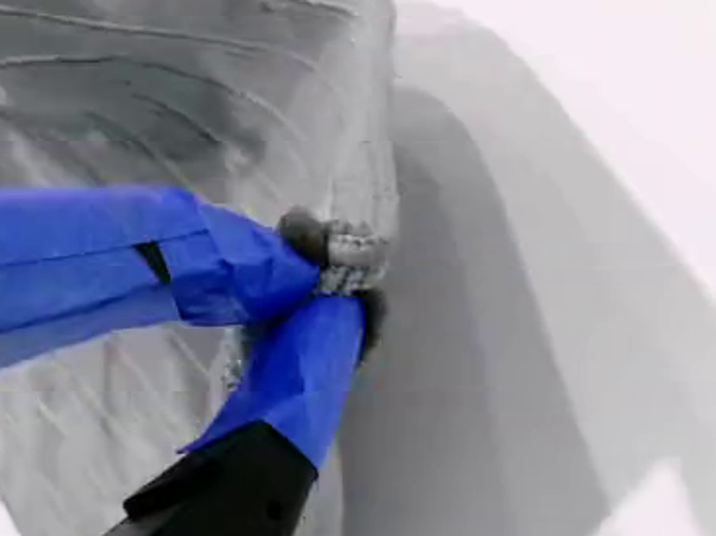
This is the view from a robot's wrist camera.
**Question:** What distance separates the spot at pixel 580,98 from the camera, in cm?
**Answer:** The spot at pixel 580,98 sits about 21.6cm away.

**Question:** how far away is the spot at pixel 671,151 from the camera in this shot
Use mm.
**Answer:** About 202mm.

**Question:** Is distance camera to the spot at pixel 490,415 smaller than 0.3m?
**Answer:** Yes

